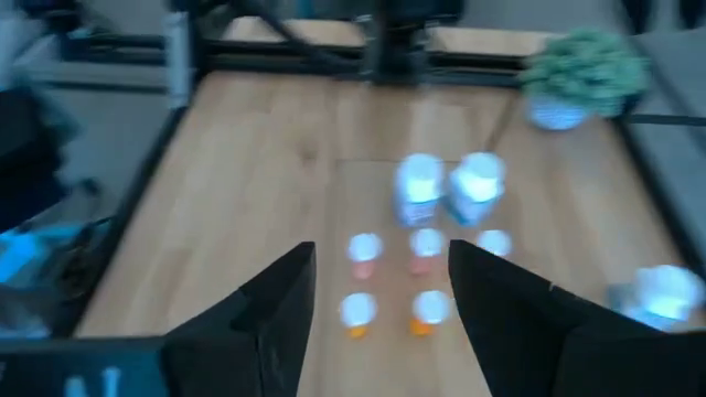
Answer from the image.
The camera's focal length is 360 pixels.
What is the distance between the camera and the bottle at (420, 171)?
=> 37.0 cm
gripper aperture needed for the bottle at (420, 171)?
=> 5.0 cm
The white cap at (430, 308) — how wide is it in reality?
=> 3.2 cm
Calculate the distance from the bottle at (420, 171) to the white cap at (430, 308).
=> 13.8 cm
